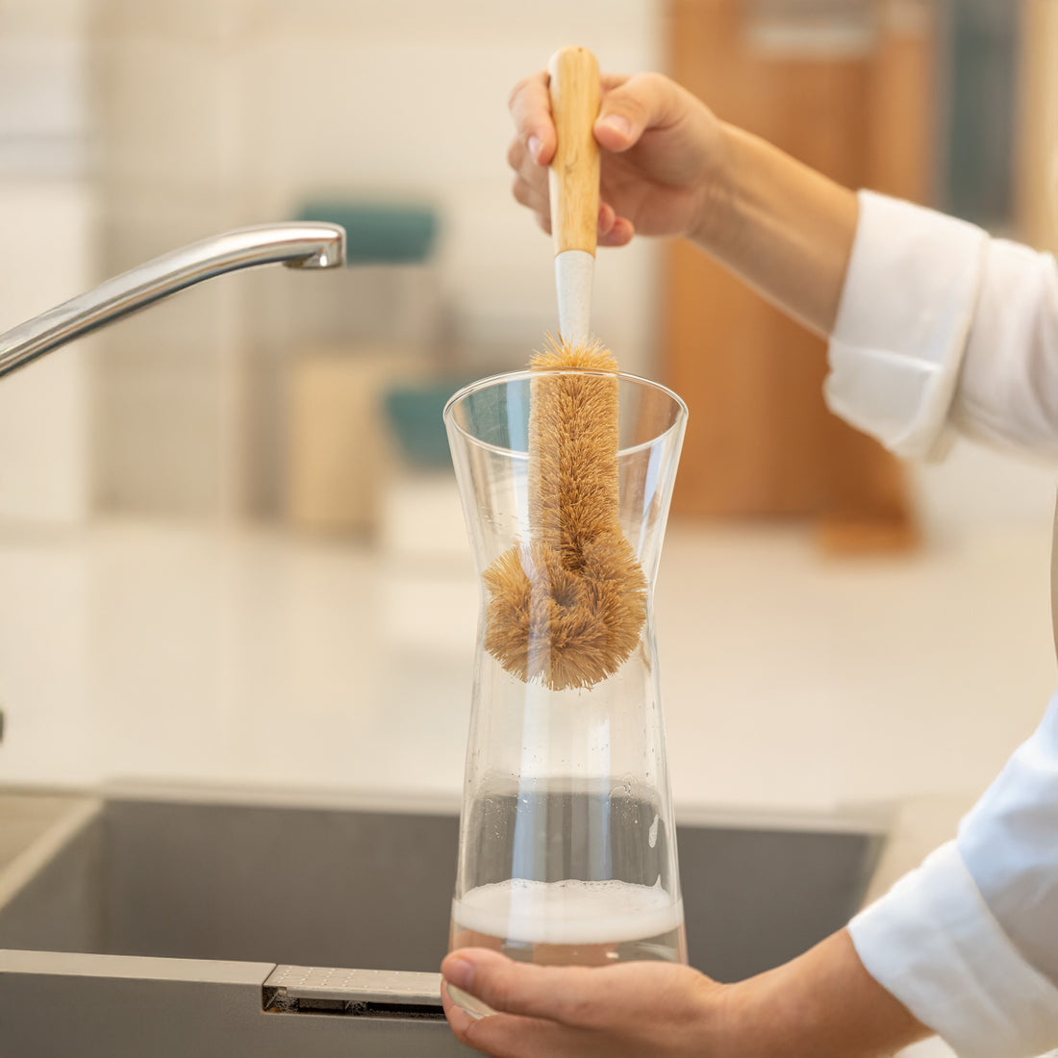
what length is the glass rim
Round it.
4 inches
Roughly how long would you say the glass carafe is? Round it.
10 inches
